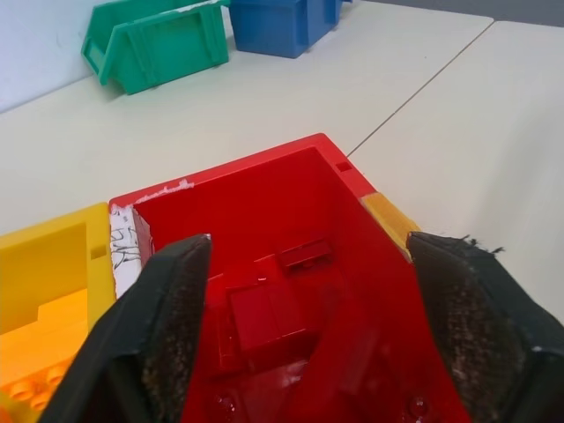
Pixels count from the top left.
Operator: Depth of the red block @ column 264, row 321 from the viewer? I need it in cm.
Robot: Roughly 17.9 centimetres from the viewpoint.
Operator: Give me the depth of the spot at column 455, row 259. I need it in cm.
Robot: Estimated at 7.6 centimetres.
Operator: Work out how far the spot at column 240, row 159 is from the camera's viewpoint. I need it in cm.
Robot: About 18.2 centimetres.
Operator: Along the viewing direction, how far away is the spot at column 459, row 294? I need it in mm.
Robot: Depth: 73 millimetres.
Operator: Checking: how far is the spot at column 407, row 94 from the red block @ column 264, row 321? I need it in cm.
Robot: Around 31.2 centimetres.
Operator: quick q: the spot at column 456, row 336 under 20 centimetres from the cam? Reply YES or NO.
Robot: YES.
